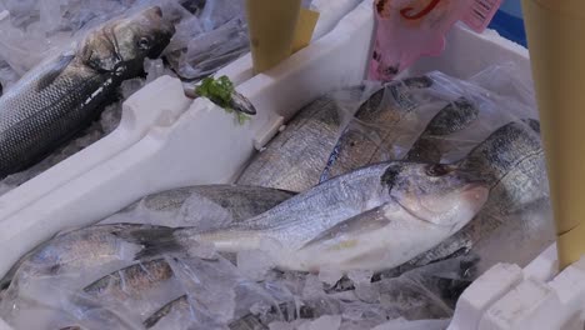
the dark fish near (x=349, y=218) estimated length = 13 inches.
the dark fish near (x=349, y=218) depth = 40 inches.
